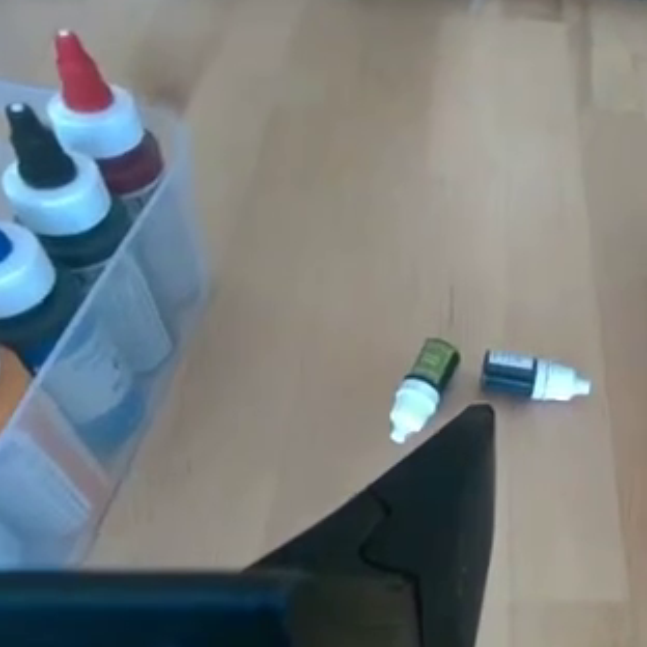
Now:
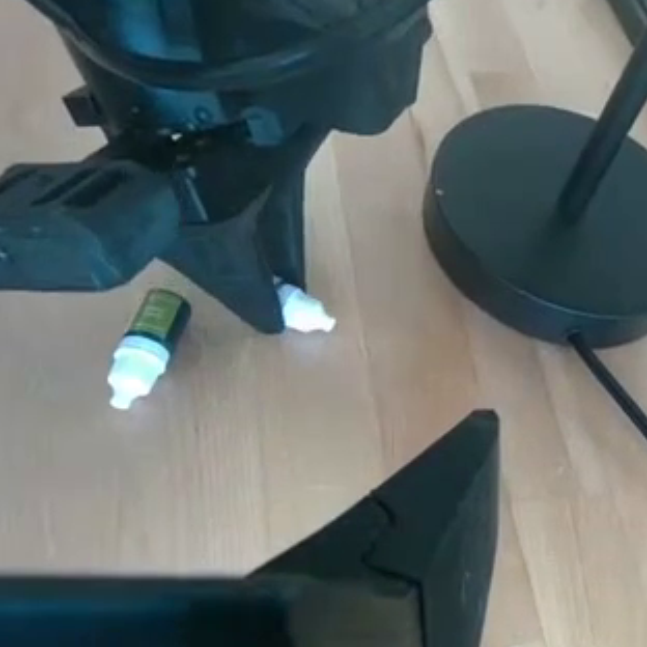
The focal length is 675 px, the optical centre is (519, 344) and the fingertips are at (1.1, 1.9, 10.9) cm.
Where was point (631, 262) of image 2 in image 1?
out of view
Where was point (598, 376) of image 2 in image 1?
out of view
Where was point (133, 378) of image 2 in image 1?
[410, 416]
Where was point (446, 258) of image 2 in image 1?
out of view
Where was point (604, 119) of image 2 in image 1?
out of view
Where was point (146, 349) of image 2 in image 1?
[422, 391]
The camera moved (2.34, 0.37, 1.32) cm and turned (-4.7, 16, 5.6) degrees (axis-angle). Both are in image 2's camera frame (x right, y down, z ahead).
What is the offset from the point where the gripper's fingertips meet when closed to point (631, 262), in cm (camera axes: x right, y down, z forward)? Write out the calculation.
Match in image 1: out of view, so can't triangulate
Estimated depth: about 34.2 cm
Right of the camera = (x - centre x) * depth / focal length = (631 - 519) * 34.2 / 675 = 5.7 cm
Down from the camera = (y - centre y) * depth / focal length = (262 - 344) * 34.2 / 675 = -4.2 cm
From the fingertips = (right, down, depth) - fingertips = (5.7, -4.2, 34.2) - (1.1, 1.9, 10.9) = (4.6, -6.1, 23.3) cm
If I closed now, would that point be between the fingertips? no
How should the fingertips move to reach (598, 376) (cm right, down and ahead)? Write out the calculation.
Match in image 1: out of view, so can't triangulate
Estimated depth: about 31.7 cm
Right of the camera = (x - centre x) * depth / focal length = (598 - 519) * 31.7 / 675 = 3.7 cm
Down from the camera = (y - centre y) * depth / focal length = (376 - 344) * 31.7 / 675 = 1.5 cm
From the fingertips = (right, down, depth) - fingertips = (3.7, 1.5, 31.7) - (1.1, 1.9, 10.9) = (2.6, -0.4, 20.8) cm
If I closed now, would that point be between the fingertips? no
